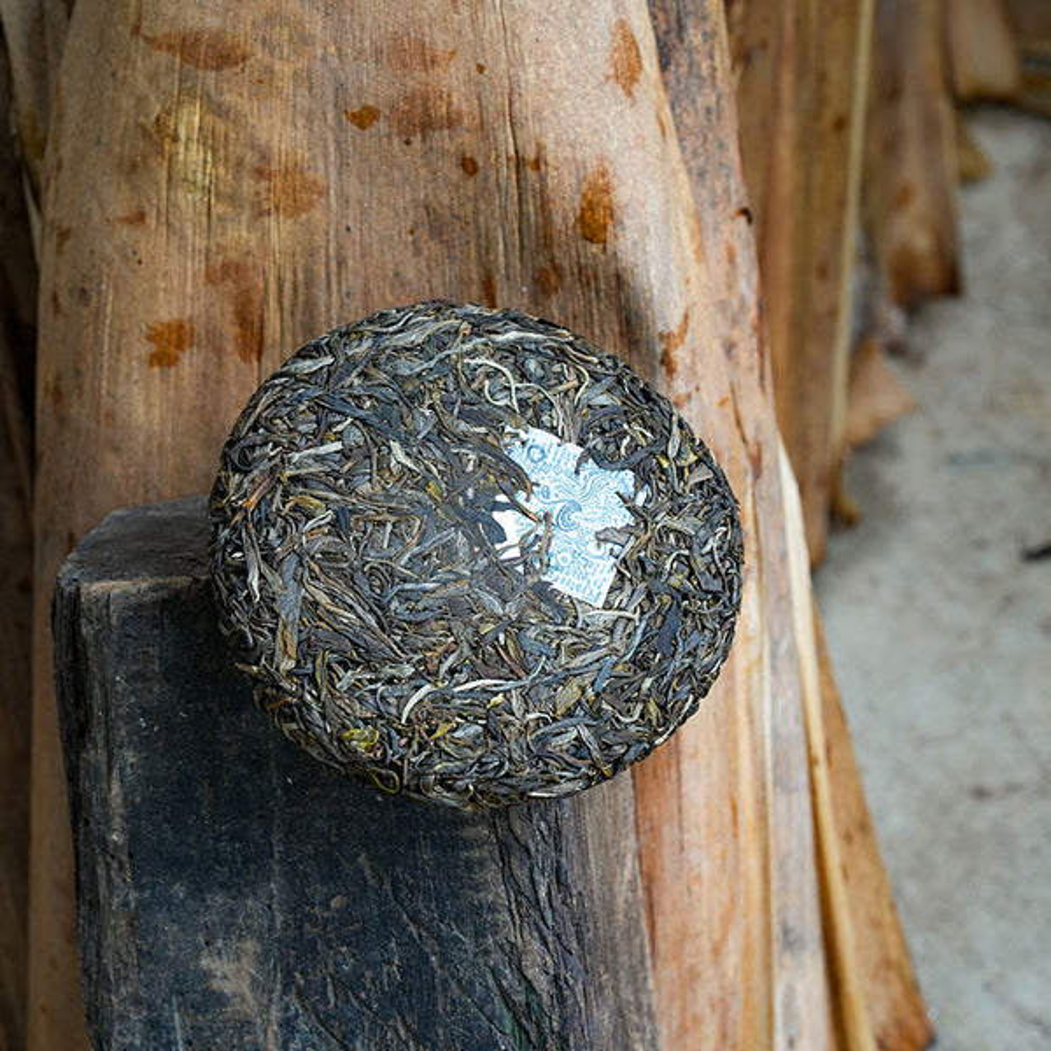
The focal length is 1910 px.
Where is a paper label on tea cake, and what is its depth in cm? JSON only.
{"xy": [570, 512], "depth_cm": 68.0}
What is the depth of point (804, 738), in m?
0.961
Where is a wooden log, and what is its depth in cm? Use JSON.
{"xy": [307, 855], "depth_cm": 75.0}
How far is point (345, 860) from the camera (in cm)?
75.0
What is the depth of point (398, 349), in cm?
70.4
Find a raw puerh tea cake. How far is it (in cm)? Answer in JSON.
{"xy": [473, 556], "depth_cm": 67.2}
